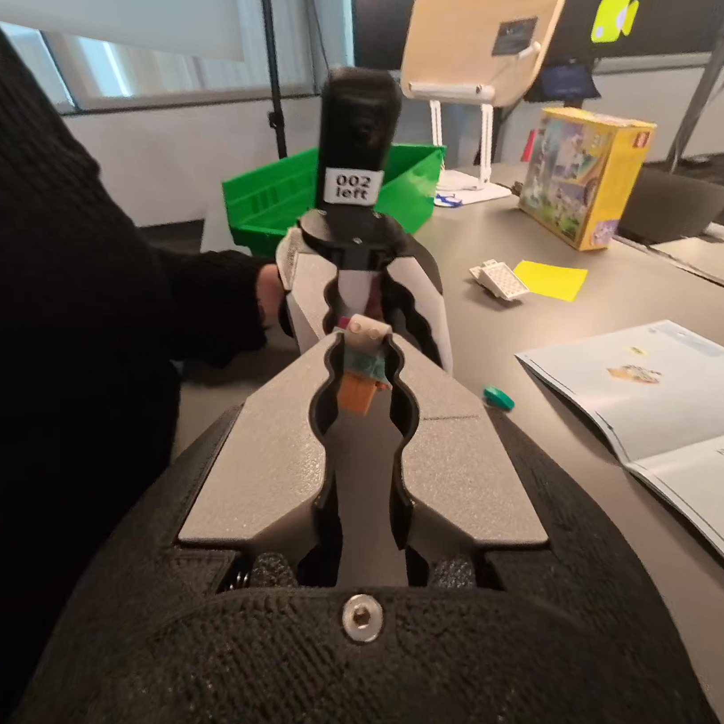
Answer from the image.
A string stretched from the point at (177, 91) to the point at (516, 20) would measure 271.7 cm.
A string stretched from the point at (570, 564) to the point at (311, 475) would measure 5.0 cm.
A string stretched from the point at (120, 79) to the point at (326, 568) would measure 322.8 cm.
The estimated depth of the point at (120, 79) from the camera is 233.1 cm.
